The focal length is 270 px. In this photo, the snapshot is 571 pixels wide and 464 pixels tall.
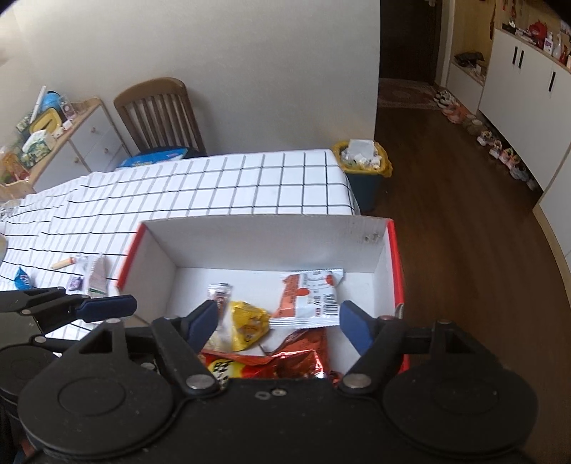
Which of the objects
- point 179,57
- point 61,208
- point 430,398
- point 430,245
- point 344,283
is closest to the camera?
point 430,398

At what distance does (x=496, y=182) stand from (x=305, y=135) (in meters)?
1.394

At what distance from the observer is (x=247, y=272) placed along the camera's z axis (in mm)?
355

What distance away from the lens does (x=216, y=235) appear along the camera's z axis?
0.981ft

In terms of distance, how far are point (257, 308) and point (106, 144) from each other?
1272mm

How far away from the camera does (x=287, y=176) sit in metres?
0.455

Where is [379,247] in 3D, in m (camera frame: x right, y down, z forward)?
(0.110, 0.005, 0.281)

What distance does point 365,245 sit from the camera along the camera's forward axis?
0.283 metres

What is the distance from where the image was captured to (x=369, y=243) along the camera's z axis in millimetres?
280

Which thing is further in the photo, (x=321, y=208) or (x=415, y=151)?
(x=415, y=151)

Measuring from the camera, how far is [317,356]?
244 mm

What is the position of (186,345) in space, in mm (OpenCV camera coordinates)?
(-28, 31, 73)

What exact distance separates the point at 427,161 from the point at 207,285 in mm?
1702

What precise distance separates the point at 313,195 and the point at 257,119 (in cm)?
88.8

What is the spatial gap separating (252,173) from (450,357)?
0.454m

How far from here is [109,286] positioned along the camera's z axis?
1.229 ft

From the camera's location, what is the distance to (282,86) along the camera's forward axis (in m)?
1.000

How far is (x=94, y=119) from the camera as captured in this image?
0.945m

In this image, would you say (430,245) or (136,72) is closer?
(136,72)

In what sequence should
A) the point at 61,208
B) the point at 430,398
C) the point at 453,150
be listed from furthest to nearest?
the point at 453,150, the point at 61,208, the point at 430,398

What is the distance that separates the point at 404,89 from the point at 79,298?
112.89 inches

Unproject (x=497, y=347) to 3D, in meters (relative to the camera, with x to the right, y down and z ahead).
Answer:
(0.968, 0.466, 0.820)

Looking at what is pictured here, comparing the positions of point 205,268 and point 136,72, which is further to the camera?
point 136,72
